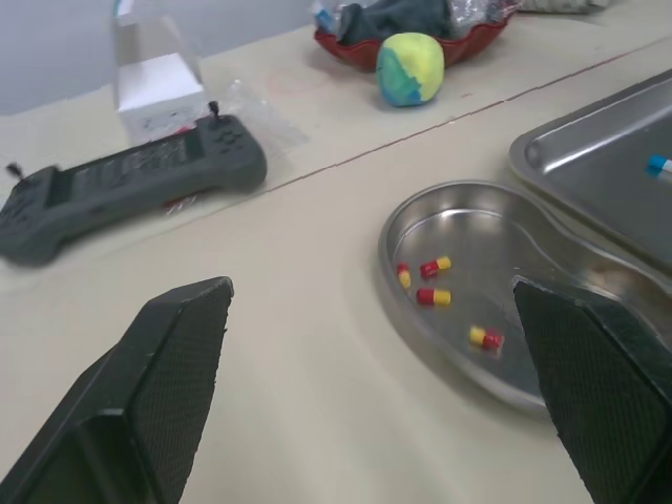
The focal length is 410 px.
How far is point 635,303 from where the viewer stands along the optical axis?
0.217 metres

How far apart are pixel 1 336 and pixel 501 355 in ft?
1.033

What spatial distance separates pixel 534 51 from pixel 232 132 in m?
0.373

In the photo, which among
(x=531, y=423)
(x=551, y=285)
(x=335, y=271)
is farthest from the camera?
(x=335, y=271)

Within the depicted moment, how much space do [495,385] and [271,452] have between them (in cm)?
10.5

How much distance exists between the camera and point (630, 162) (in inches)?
12.27

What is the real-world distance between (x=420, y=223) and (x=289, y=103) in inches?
10.47

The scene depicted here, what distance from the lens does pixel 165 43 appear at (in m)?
0.436

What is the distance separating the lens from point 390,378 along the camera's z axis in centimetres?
20.8

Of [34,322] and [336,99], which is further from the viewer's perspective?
[336,99]

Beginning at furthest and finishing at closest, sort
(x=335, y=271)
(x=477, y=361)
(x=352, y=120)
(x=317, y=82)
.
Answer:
1. (x=317, y=82)
2. (x=352, y=120)
3. (x=335, y=271)
4. (x=477, y=361)

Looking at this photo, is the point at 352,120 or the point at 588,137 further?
the point at 352,120

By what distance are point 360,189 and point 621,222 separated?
0.182m

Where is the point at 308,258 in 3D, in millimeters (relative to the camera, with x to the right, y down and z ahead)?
(-20, 3, 281)

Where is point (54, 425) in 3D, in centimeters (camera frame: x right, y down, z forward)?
(-3.9, 2.4, 5.6)

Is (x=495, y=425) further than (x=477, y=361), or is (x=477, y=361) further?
(x=477, y=361)

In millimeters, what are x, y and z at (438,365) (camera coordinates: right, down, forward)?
(52, 57, 211)

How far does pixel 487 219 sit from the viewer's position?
0.284 m

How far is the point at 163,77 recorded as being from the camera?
1.278ft

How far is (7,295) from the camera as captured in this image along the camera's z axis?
0.303 m

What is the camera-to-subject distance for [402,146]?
1.218ft

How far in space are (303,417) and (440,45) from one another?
0.393 meters

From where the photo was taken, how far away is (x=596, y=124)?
1.087 feet
